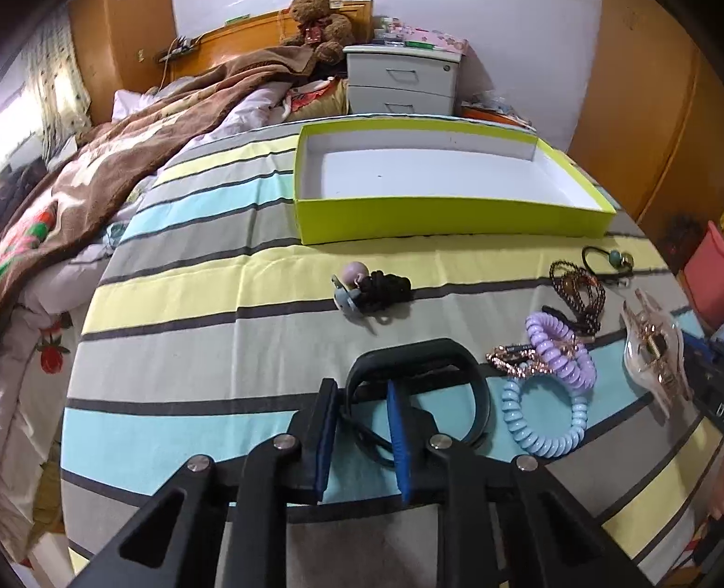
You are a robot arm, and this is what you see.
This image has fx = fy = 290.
Prompt: From the camera, how far is point (343, 273) (cm)?
Response: Seen from the camera, point (343, 273) lies at a depth of 15.5 centimeters.

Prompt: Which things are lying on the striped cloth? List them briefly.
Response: Open box, black wristband, coiled hair ties, other hair accessories, clear claw clip

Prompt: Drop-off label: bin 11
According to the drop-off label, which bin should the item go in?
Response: Bin 11

Prompt: how far away is the wristband @ (416, 357) from the camera in this shot
Give it in cm.
Response: The range from the camera to the wristband @ (416, 357) is 12.2 centimeters.

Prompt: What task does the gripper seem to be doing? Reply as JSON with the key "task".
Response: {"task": "picking up a black wristband"}

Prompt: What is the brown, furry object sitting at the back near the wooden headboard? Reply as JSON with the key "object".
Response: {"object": "teddy bear"}

